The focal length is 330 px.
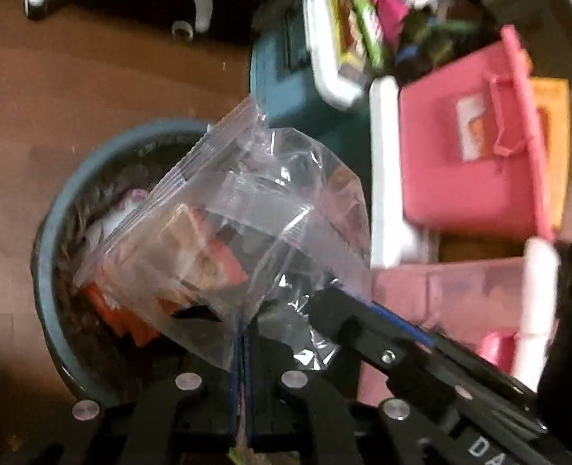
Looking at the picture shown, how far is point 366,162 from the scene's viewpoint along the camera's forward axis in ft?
1.647

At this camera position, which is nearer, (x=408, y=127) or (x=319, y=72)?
(x=408, y=127)

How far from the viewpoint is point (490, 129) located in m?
0.312

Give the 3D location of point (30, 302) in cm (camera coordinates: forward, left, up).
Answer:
(37.6, 38.2, -10.9)

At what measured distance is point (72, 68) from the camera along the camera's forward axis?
43.6 cm

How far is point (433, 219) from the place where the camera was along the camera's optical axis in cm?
41.6

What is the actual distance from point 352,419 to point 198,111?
644 millimetres

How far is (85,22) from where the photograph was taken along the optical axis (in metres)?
0.447

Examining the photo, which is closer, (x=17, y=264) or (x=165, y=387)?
(x=165, y=387)

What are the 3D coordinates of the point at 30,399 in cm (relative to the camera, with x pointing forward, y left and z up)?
(34.9, 39.3, -27.1)

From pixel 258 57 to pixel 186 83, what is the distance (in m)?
0.192

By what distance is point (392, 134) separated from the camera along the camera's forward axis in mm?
443

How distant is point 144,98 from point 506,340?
0.645 meters

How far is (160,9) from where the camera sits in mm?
560

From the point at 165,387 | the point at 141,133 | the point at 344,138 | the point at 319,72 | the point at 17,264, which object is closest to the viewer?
the point at 165,387

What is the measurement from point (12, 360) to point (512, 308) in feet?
2.078

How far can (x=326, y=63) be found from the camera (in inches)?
19.45

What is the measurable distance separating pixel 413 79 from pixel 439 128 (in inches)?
4.18

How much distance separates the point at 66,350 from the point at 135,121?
1.501 ft

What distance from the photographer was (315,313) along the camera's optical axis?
0.121 m

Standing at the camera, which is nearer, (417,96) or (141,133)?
(141,133)

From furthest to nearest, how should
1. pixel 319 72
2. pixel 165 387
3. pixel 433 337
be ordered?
pixel 319 72, pixel 433 337, pixel 165 387

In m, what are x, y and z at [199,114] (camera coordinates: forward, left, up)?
(0.611, 0.168, 0.237)
